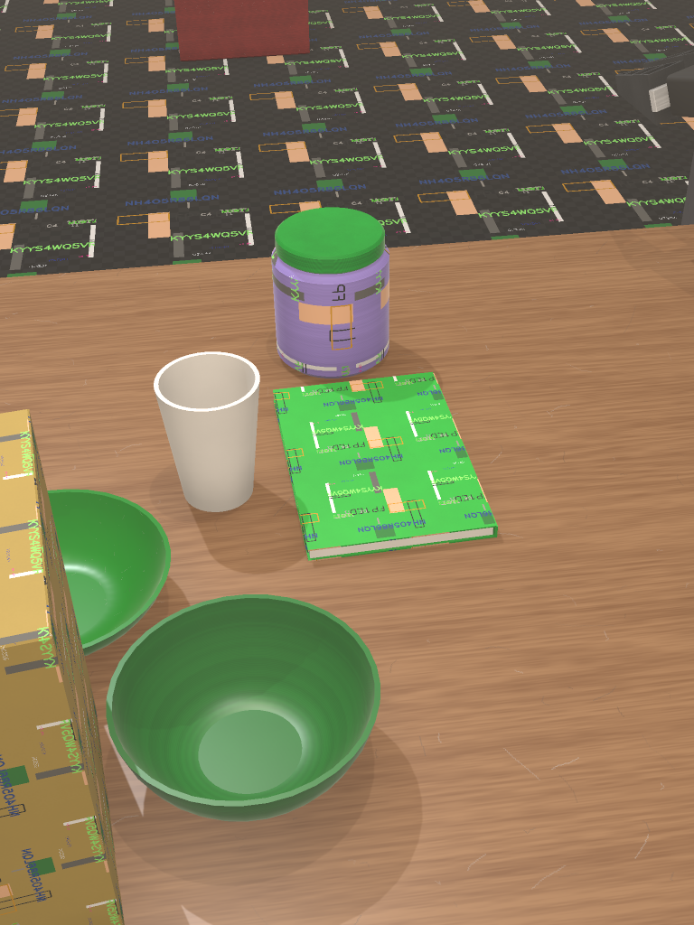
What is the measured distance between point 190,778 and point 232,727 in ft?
0.129

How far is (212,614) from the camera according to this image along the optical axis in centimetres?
65.8

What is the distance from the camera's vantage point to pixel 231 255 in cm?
240.8

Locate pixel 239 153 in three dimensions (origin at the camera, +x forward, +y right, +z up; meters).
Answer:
(2.802, -0.253, 0.732)

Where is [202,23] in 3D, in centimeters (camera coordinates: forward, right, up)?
(323.2, -39.3, 119.9)

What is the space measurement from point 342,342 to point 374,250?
0.074 meters

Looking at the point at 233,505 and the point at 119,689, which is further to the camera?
the point at 233,505

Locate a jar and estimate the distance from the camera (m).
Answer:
(331,292), 0.865 m

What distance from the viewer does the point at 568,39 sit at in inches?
133.23

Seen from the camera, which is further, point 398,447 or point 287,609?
point 398,447

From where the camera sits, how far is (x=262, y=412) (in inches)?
34.86

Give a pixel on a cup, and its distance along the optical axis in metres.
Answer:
[211,434], 0.746 metres

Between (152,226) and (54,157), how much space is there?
0.454 metres

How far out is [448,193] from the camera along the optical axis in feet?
8.575

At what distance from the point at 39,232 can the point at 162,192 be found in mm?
299

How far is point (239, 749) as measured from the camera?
0.636m

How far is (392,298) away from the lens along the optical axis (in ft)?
3.323

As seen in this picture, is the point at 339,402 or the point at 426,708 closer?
the point at 426,708

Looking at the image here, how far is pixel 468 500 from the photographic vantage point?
30.92 inches
